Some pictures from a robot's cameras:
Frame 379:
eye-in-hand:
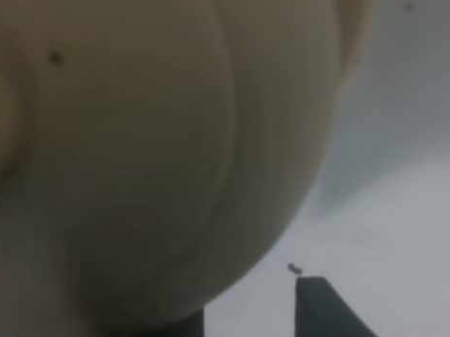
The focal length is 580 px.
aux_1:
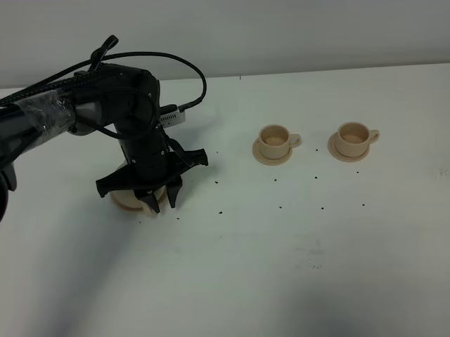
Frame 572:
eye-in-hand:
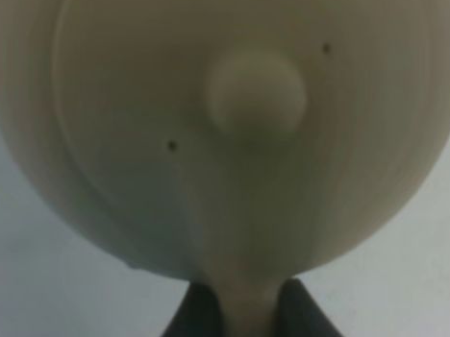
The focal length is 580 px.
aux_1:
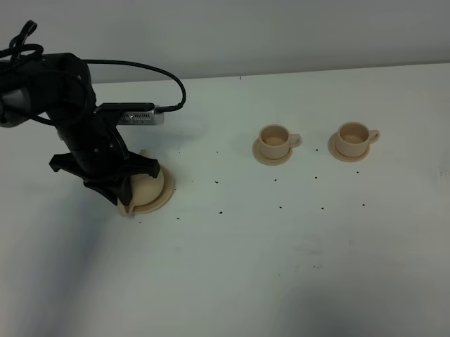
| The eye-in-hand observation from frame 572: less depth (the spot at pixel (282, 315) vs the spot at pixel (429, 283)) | the spot at pixel (282, 315) |
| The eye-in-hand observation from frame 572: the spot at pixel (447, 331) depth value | 8 inches |
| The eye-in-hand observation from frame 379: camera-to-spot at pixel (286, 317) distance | 7 inches |
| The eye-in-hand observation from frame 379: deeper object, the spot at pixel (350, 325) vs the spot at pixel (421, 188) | the spot at pixel (421, 188) |
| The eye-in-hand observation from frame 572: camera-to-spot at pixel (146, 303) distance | 8 inches |
